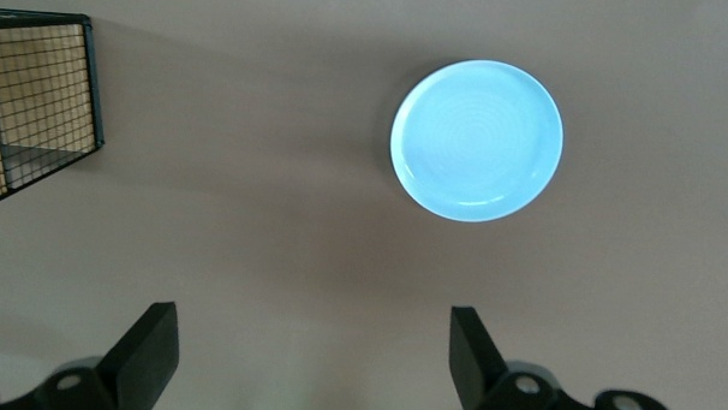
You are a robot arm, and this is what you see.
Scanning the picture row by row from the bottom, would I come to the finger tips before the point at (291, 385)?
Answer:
No.
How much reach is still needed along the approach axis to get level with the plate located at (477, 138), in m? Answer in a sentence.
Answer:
Moving straight along its axis, the tool tip reaches the level of the plate located at (477, 138) after 0.366 m.
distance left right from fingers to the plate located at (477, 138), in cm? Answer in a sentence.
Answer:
Lining my fingers up with the plate located at (477, 138) takes a sideways move of 15.9 cm to the right.
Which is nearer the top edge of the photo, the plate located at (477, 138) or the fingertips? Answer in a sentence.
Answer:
The plate located at (477, 138) is closer to the top edge than the fingertips.
